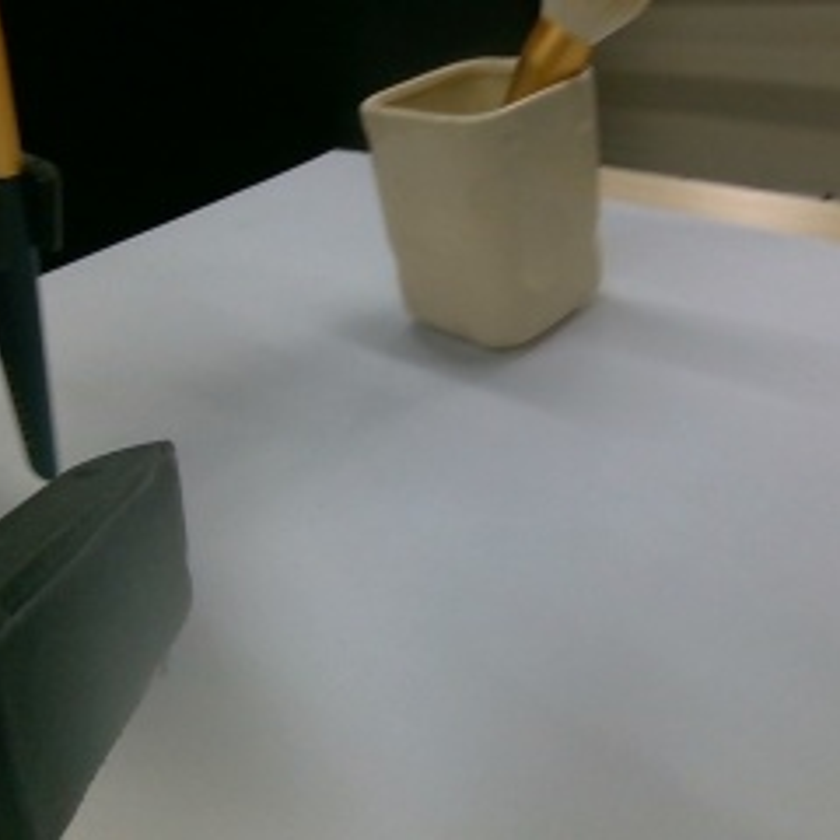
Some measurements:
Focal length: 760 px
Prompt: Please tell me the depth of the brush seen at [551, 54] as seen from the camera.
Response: The range from the camera to the brush seen at [551, 54] is 30.9 cm.

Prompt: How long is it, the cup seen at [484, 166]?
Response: Along its longest axis, the cup seen at [484, 166] measures 13.7 cm.

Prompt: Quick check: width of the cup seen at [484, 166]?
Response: Edge to edge, the cup seen at [484, 166] spans 9.7 cm.

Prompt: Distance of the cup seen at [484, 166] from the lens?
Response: From where the picture was taken, the cup seen at [484, 166] is about 29.5 cm away.

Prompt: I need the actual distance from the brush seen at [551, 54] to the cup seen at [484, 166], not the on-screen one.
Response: Taking depth into account, the brush seen at [551, 54] and the cup seen at [484, 166] are 5.9 cm apart.

